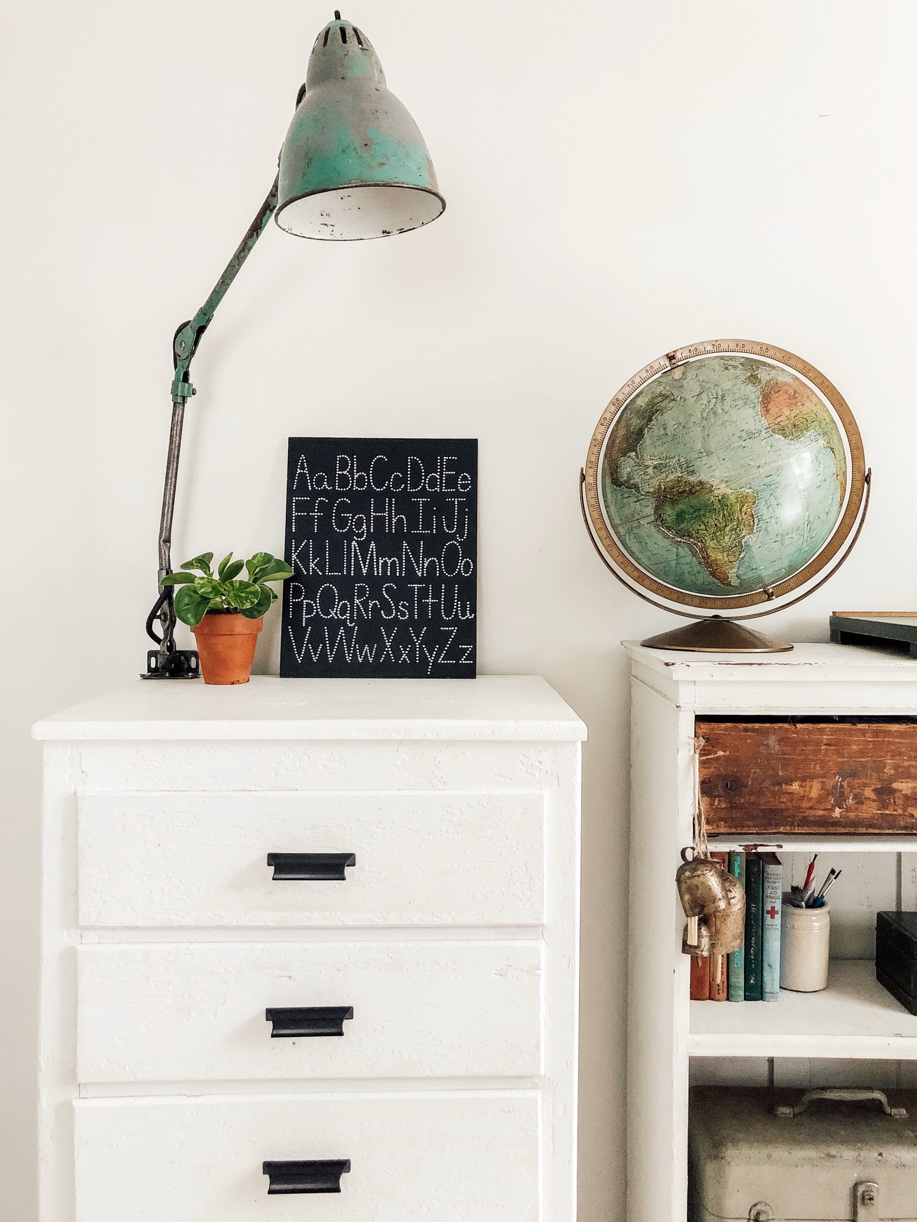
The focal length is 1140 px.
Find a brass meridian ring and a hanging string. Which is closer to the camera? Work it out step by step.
Brass meridian ring: pixel (753, 594), depth ≈ 153.0 cm
Hanging string: pixel (698, 803), depth ≈ 133.7 cm
Comparison: 133.7 < 153.0
Closer to the camera: hanging string
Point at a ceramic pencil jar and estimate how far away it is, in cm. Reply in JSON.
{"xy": [804, 947], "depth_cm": 148.1}
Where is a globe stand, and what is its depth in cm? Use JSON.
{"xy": [717, 638], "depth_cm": 144.7}
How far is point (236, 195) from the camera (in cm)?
164.1
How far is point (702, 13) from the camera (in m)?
1.633
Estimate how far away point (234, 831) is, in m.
1.230
